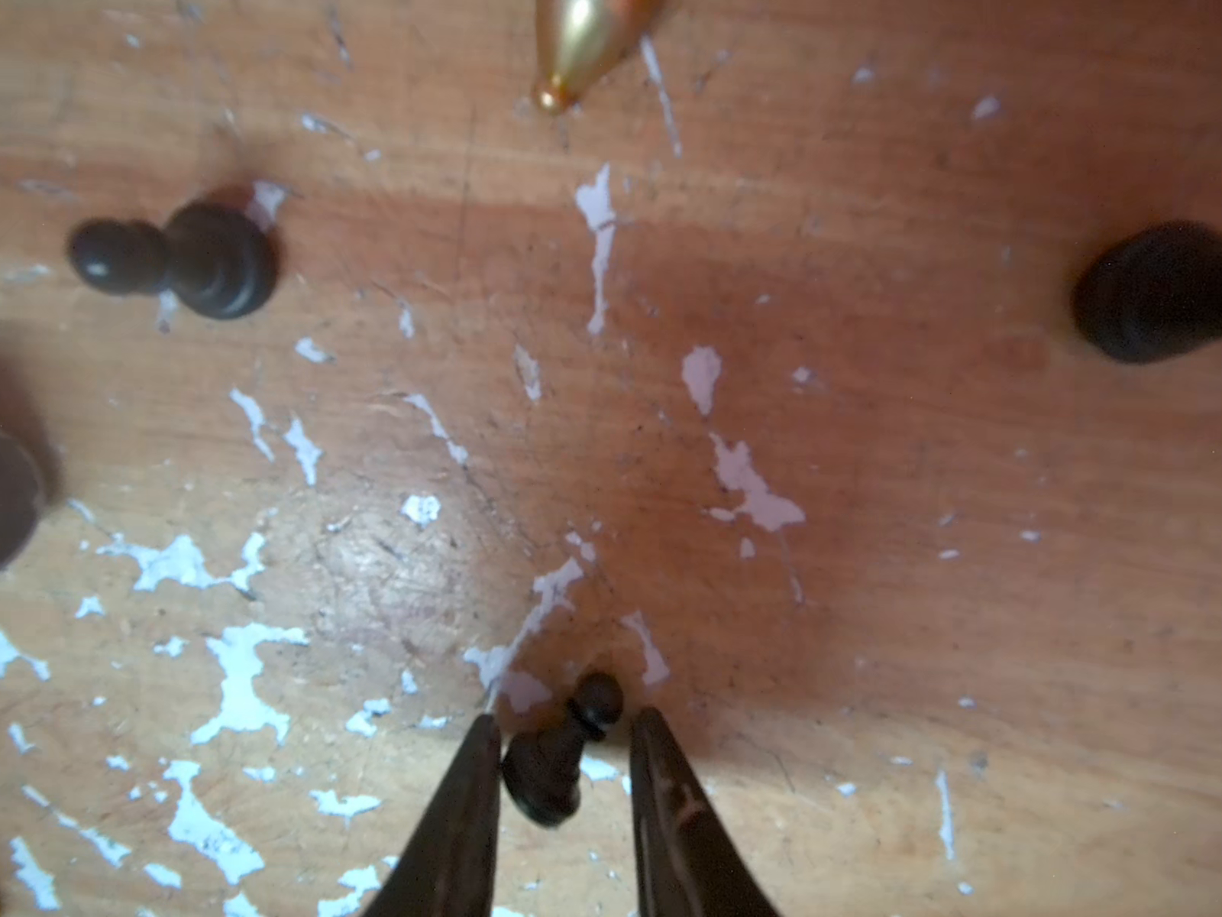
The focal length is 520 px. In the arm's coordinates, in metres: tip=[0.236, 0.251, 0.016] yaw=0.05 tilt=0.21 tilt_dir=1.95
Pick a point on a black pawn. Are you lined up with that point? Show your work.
Black pawn: at (550, 766)
Spot straight below the gripper: (572, 741)
Gap right in the image ≈ -0.003 m
Gap up in the image ≈ 0.000 m
Image right, in the arm's axes = (cos(yaw), sin(yaw)) = (cos(0.05), sin(0.05)) = (0.999, 0.050)
Image up, in the arm's axes = (-sin(yaw), cos(yaw)) = (-0.050, 0.999)
Move = gap right × image right + gap up × image up = -0.003 × (0.999, 0.050) + 0.000 × (-0.050, 0.999) = (-0.003, 0.000) m
New position = tip + move = (0.236, 0.251) + (-0.003, 0.000) = (0.233, 0.251) m
Distance to move = √((-0.003)² + 0.000²) = 0.003 m
Lined up (within 0.02 m)? 0.003 < 0.02, so yes
